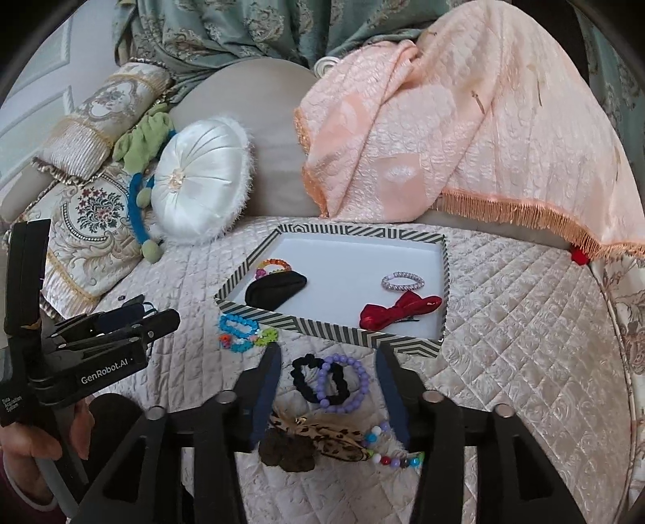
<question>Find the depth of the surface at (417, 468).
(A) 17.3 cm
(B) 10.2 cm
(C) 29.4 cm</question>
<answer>(A)</answer>
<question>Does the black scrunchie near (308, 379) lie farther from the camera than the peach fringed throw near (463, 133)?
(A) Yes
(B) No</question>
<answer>(B)</answer>
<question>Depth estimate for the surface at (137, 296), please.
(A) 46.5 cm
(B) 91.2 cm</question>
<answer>(A)</answer>
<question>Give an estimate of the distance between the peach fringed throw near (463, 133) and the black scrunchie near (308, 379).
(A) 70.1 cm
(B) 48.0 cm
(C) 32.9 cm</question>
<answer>(B)</answer>
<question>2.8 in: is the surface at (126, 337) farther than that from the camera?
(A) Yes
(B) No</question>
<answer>(A)</answer>
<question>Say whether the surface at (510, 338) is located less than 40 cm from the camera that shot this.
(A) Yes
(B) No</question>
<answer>(A)</answer>
